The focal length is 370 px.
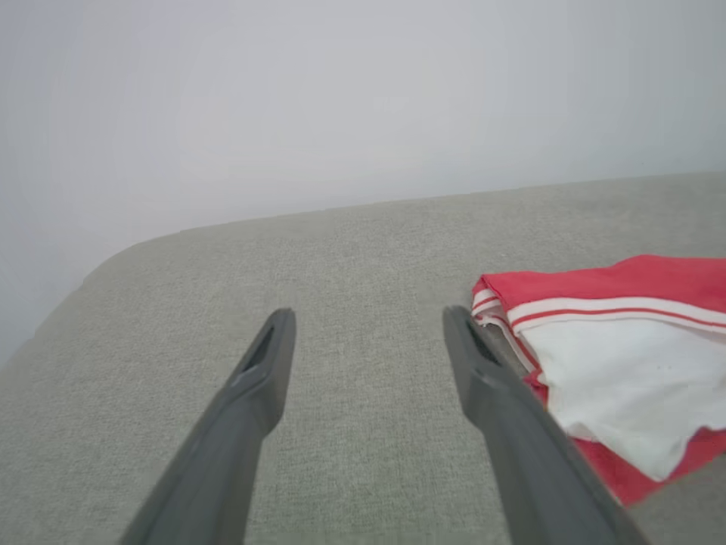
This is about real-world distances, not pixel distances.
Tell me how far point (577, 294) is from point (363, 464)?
158mm

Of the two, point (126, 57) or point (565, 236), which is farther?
point (126, 57)

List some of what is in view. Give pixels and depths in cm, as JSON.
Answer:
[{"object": "garment", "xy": [677, 364], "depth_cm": 18.4}]

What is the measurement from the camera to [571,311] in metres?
0.211

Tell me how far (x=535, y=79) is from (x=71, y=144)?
2.396 feet

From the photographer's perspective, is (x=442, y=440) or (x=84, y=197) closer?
(x=442, y=440)

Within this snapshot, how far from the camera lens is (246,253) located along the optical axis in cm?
39.6

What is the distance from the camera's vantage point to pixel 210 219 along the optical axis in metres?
0.657

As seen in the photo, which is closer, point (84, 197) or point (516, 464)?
point (516, 464)

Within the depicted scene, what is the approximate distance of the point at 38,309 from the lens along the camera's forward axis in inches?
29.28

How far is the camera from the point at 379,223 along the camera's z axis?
40.5cm

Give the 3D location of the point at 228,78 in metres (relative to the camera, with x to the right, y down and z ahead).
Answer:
(-0.196, -0.283, 0.533)

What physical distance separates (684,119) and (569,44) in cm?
26.0

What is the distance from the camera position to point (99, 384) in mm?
277

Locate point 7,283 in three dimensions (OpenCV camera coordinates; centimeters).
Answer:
(-68.6, 2.2, 70.7)

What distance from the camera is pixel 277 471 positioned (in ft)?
0.651

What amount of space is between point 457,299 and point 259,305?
0.162 m

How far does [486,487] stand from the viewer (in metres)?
0.178
